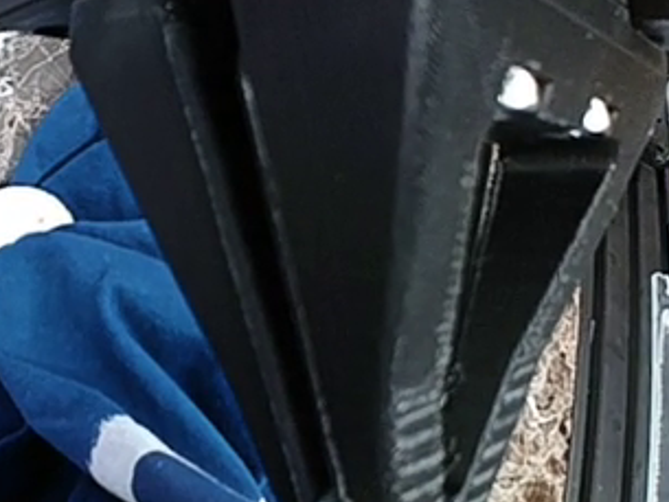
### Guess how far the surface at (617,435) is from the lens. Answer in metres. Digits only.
0.37

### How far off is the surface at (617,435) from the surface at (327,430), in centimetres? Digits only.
34

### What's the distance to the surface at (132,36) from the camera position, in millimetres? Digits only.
71

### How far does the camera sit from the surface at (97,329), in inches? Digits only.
9

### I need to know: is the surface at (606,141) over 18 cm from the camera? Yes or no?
No

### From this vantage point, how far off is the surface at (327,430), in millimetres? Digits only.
76

